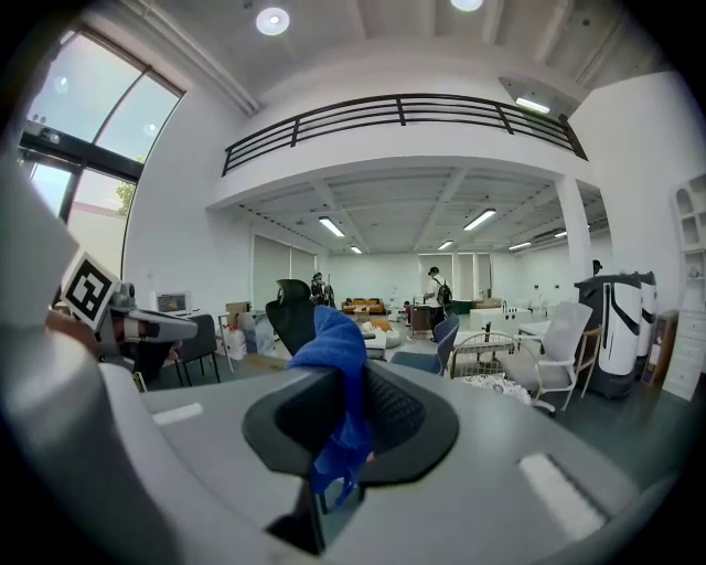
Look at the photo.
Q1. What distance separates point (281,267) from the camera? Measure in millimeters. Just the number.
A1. 4381

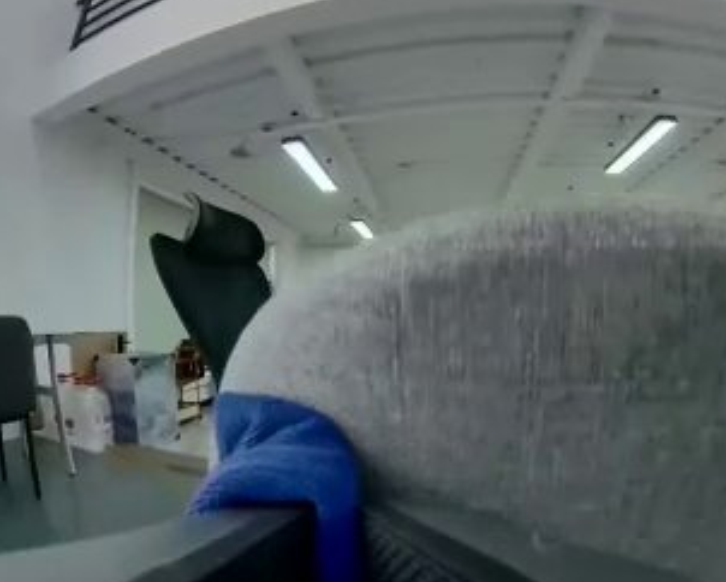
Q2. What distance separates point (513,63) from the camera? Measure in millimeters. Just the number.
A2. 2351

